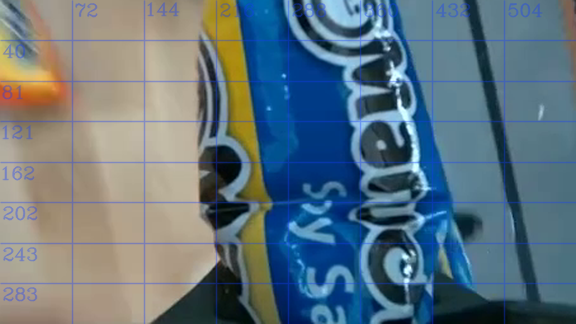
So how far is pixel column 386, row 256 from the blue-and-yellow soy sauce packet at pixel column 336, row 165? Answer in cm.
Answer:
around 1.5 cm
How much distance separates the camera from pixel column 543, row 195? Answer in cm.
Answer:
around 178.3 cm
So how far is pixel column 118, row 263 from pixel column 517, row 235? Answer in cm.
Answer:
around 176.3 cm
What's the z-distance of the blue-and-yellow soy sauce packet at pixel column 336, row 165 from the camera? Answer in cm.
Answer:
around 6.4 cm
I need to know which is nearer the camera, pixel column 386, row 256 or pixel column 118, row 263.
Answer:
pixel column 386, row 256
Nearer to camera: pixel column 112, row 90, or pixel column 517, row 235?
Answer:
pixel column 112, row 90
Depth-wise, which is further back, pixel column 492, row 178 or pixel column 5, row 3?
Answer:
pixel column 492, row 178
